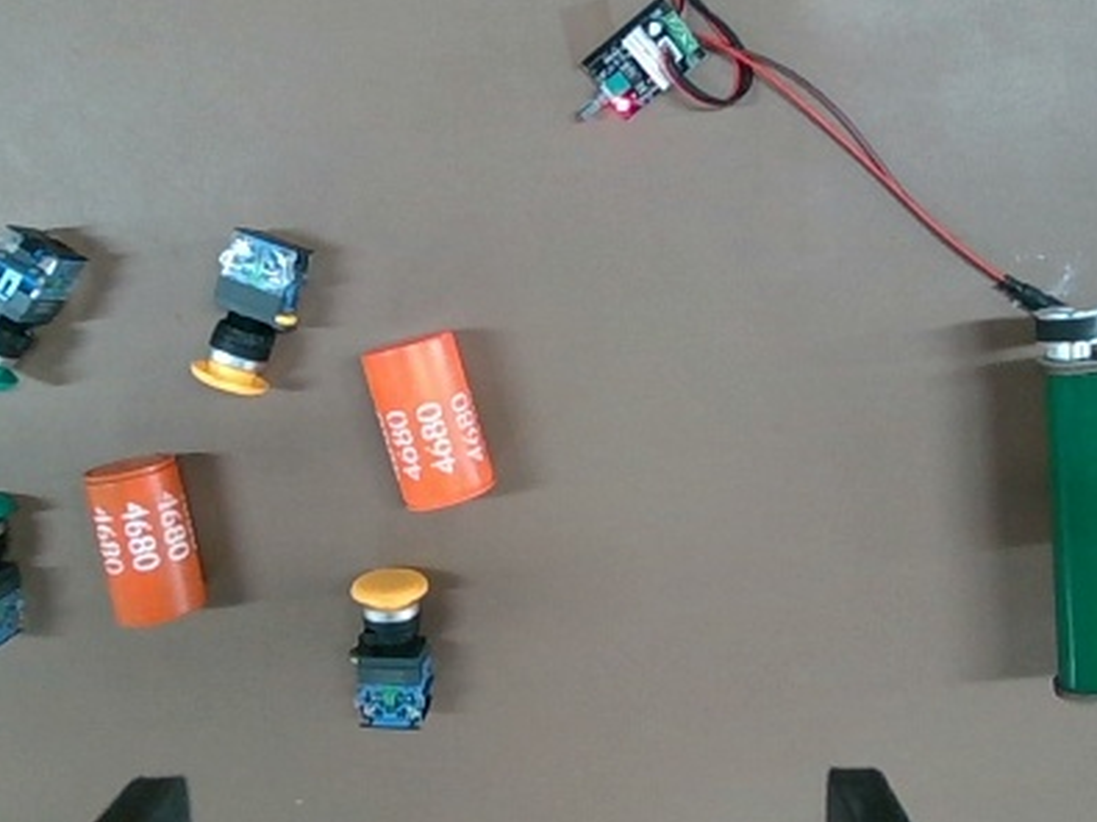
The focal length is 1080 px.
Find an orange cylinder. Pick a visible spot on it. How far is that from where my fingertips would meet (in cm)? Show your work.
Where the fingertips would meet: at (516, 796), depth ≈ 16.4 cm
Orange cylinder: at (140, 509), depth ≈ 53.2 cm
Ahead = object depth - fingertip depth = 53.2 - 16.4 = 36.8 cm
Right of the fingertips ≈ -21.0 cm
Down from the fingertips ≈ -0.3 cm
Straight-line distance = √(ahead² + right² + down²) = √(36.8² + (-21.0)² + (-0.3)²) = 42.4 cm
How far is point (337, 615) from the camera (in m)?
0.58
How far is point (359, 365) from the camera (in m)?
0.55
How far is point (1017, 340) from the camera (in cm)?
52.9
